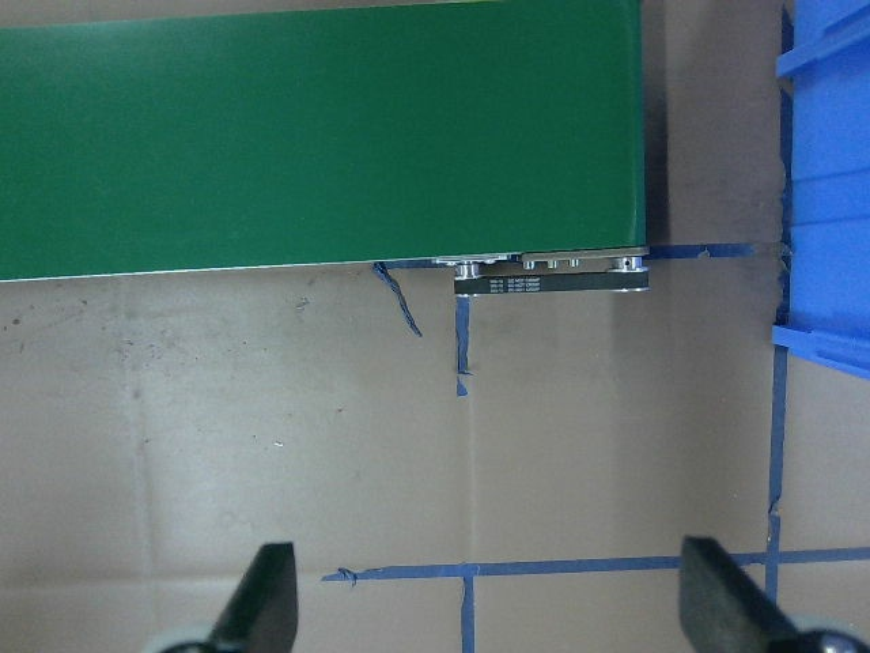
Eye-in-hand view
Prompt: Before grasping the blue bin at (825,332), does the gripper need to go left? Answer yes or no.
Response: No.

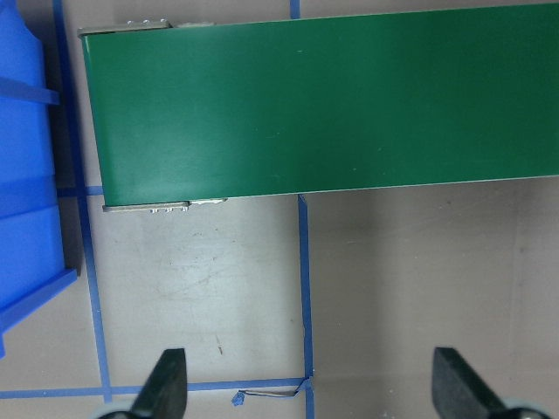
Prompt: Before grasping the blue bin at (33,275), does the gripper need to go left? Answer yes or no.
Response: Yes.

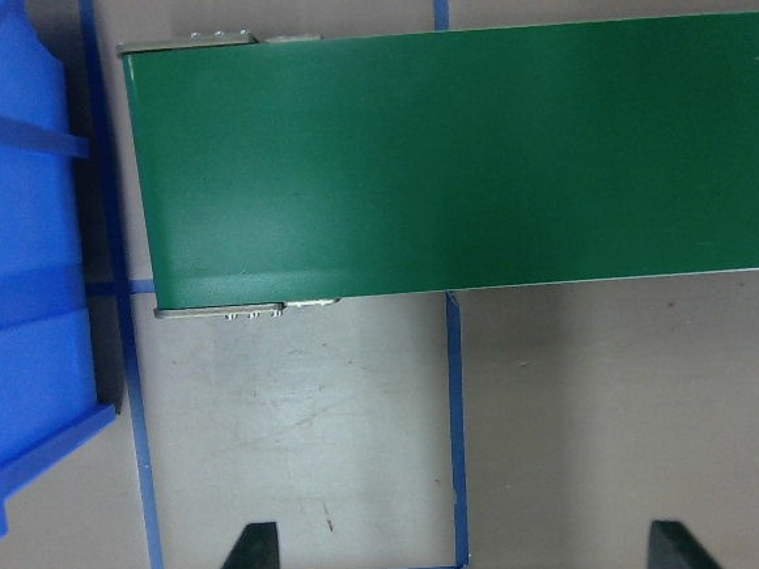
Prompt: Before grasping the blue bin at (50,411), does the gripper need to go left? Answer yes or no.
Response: Yes.

